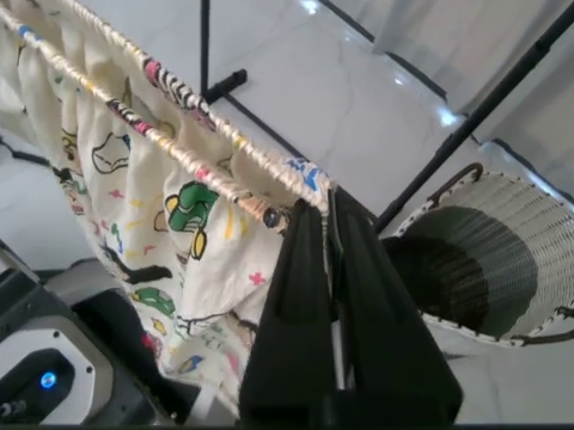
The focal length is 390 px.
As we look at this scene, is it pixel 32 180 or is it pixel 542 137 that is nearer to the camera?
pixel 32 180

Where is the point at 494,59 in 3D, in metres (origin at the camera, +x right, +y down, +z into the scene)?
(0.735, -0.553, 1.357)

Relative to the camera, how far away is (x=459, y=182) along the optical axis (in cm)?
76.1

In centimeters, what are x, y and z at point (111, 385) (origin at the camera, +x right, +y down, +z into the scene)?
(-21.0, 20.5, 46.5)

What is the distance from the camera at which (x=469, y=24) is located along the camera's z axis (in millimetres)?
1382

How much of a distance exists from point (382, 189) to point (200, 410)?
0.908 metres

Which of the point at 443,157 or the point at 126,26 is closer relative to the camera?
the point at 443,157

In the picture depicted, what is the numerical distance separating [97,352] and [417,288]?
0.913 metres

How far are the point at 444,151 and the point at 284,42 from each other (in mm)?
1008

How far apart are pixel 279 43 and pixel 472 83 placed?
2.512 feet

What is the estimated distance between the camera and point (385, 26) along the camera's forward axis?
1.530 m

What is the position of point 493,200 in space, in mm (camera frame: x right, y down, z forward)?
(485, -35, 902)

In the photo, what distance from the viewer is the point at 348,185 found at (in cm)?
131.0

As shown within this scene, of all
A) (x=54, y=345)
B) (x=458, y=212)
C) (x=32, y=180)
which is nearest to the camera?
(x=54, y=345)

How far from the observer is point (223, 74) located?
142.6cm

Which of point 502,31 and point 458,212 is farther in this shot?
point 502,31

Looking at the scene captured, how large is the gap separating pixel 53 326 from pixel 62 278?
0.322 metres

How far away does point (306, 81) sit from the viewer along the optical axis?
4.891 ft

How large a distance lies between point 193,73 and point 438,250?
1023 millimetres

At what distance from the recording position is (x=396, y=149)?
142.4cm

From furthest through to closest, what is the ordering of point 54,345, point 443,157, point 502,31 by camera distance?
point 502,31
point 443,157
point 54,345

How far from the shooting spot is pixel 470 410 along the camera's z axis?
1053mm

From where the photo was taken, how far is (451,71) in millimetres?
1518
